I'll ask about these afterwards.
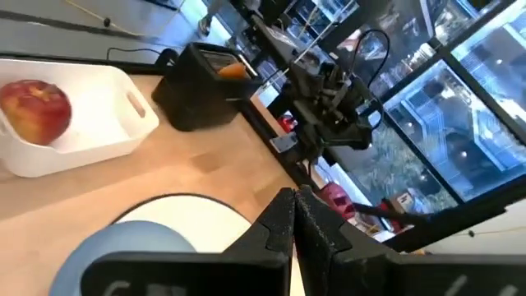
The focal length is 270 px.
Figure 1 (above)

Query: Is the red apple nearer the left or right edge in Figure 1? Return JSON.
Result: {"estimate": "left"}
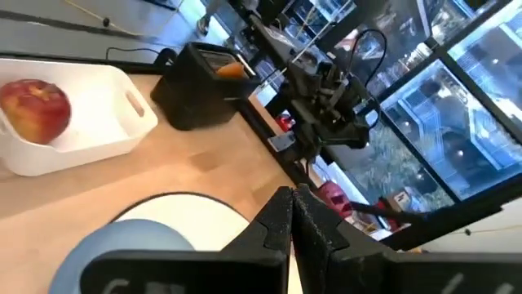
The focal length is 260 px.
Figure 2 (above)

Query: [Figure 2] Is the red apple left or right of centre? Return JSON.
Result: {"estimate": "left"}
